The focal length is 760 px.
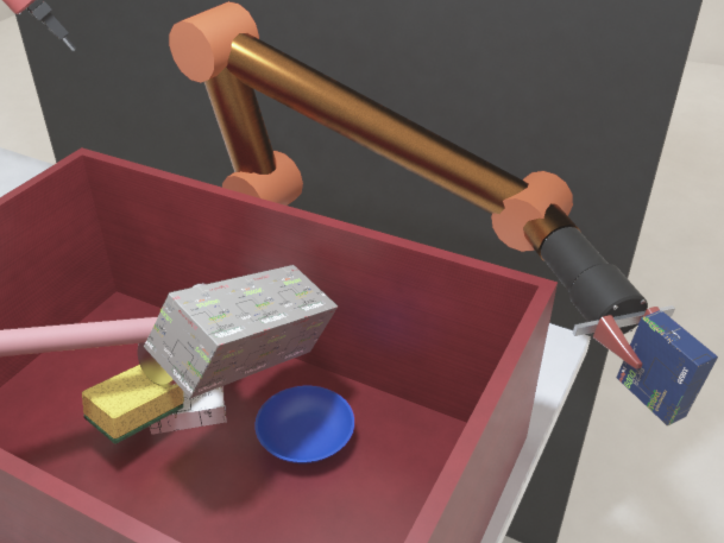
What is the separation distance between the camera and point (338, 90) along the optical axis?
922 mm

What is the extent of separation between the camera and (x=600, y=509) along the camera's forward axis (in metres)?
1.638

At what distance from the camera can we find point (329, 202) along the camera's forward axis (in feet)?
4.305

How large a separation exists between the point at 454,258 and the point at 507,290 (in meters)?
0.059

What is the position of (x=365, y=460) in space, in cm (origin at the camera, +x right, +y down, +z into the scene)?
(0.4, 20.5, 82.3)

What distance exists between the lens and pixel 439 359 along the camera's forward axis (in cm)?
83.0

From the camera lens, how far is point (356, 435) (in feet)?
2.790

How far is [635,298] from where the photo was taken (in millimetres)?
821

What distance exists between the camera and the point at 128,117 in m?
1.441

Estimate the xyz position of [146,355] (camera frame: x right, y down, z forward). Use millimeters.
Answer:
(-232, 91, 809)

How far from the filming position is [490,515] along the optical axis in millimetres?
757

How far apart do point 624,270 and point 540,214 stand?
0.250m

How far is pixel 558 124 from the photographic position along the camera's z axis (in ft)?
3.395

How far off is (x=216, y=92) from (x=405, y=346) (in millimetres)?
390

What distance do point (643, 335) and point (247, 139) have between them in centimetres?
51.9

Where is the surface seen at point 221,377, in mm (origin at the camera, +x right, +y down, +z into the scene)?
(-129, 97, 692)
